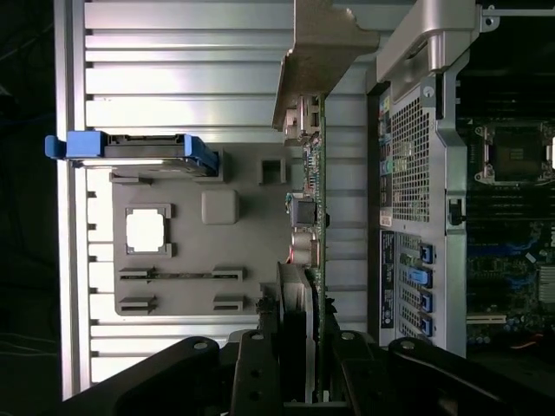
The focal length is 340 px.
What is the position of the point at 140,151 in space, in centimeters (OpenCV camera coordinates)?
(-10.7, -4.8, 26.7)

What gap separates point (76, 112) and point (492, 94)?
50.8 centimetres

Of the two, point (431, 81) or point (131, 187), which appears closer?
point (431, 81)

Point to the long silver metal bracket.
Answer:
(322, 53)

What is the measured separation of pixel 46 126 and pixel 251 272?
4.182ft

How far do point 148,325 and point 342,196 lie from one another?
0.293 metres

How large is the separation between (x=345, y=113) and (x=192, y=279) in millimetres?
272

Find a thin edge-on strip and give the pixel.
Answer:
(323, 261)

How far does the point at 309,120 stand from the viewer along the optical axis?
0.436ft

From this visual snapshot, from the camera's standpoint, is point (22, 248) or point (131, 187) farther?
point (22, 248)

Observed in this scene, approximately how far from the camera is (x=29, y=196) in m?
1.293

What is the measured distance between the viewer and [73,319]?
42.5cm

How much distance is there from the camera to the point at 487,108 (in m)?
0.405

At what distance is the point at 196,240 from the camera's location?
418mm

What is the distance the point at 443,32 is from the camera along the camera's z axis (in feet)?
0.845

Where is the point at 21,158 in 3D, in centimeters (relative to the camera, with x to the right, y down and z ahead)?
(-97.8, -20.8, 129.3)

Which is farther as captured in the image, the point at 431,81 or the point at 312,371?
the point at 431,81

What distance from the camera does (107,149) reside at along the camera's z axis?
268mm

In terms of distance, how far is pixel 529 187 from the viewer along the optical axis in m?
0.408
